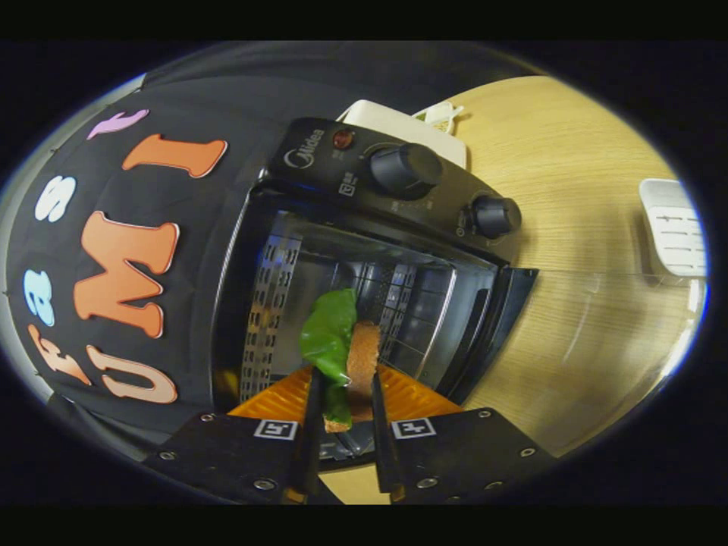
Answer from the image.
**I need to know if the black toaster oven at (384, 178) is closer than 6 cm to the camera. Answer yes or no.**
no

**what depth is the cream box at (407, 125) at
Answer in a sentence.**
The depth of the cream box at (407, 125) is 21 cm.

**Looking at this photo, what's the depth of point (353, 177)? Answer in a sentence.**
Measured from the camera, point (353, 177) is 12 cm away.

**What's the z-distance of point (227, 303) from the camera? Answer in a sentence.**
The distance between the lens and point (227, 303) is 12 cm.

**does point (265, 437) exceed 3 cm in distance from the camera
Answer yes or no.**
yes

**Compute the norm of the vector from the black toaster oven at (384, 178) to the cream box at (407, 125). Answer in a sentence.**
The black toaster oven at (384, 178) and the cream box at (407, 125) are 16 cm apart.

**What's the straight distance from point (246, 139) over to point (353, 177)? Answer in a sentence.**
The Euclidean distance from point (246, 139) to point (353, 177) measures 59 cm.

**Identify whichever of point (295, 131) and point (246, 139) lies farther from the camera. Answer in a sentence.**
Checking point (295, 131) against point (246, 139), the farther from the camera turns out to be point (246, 139).

